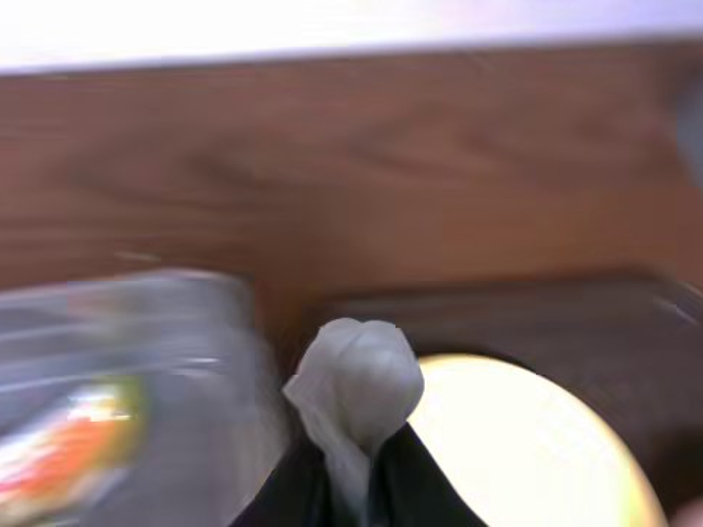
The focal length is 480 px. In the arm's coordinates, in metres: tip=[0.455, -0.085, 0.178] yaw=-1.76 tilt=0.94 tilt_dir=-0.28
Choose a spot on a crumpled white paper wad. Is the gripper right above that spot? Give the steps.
Crumpled white paper wad: pixel (356, 384)
Spot straight below the gripper: (347, 432)
Error right in the picture ≈ -0.002 m
Error up in the picture ≈ 0.004 m
Picture right, in the arm's axes = (cos(yaw), sin(yaw)) = (cos(-1.76), sin(-1.76)) = (-0.188, -0.982)
Picture up, in the arm's axes = (-sin(yaw), cos(yaw)) = (0.982, -0.188)
Move = error right · picture right + error up · picture up = -0.002 · (-0.188, -0.982) + 0.004 · (0.982, -0.188) = (0.004, 0.001) m
Goal = tip + move = (0.455, -0.085) + (0.004, 0.001) = (0.459, -0.084) m
Distance to move = √(0.004² + 0.001²) = 0.004 m
Lined up (within 0.02 m)? 0.004 < 0.02, so yes
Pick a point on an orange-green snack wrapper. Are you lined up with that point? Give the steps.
Orange-green snack wrapper: pixel (47, 448)
Spot straight below the gripper: (347, 432)
Error right in the picture ≈ -0.136 m
Error up in the picture ≈ 0.014 m (measured parallel to the ground, though from here the point appears below the landing spot)
Picture right, in the arm's axes = (cos(yaw), sin(yaw)) = (cos(-1.76), sin(-1.76)) = (-0.188, -0.982)
Picture up, in the arm's axes = (-sin(yaw), cos(yaw)) = (0.982, -0.188)
Move = error right · picture right + error up · picture up = -0.136 · (-0.188, -0.982) + 0.014 · (0.982, -0.188) = (0.039, 0.131) m
Goal = tip + move = (0.455, -0.085) + (0.039, 0.131) = (0.494, 0.046) m
Distance to move = √(0.039² + 0.131²) = 0.137 m
Lined up (within 0.02 m)? 0.137 ≥ 0.02, so no
